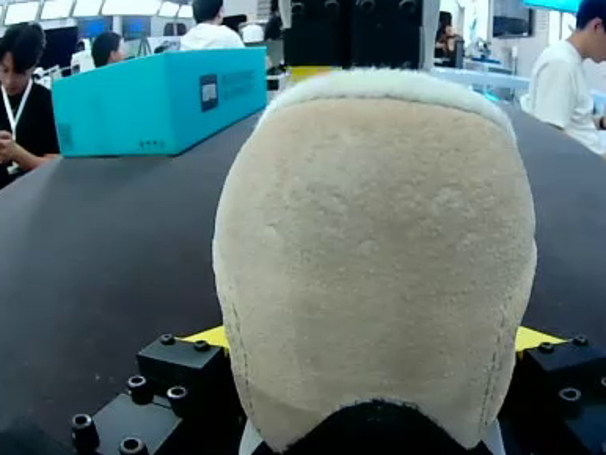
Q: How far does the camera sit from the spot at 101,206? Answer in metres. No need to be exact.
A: The depth is 0.30m.
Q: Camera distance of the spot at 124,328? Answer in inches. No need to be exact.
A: It's about 6in away.
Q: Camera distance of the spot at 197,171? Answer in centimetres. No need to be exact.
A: The spot at 197,171 sits about 37cm away.
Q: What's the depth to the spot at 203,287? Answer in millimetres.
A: Depth: 193mm.
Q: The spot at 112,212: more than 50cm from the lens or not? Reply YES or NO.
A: NO
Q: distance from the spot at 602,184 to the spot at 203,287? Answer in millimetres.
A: That's roughly 429mm.
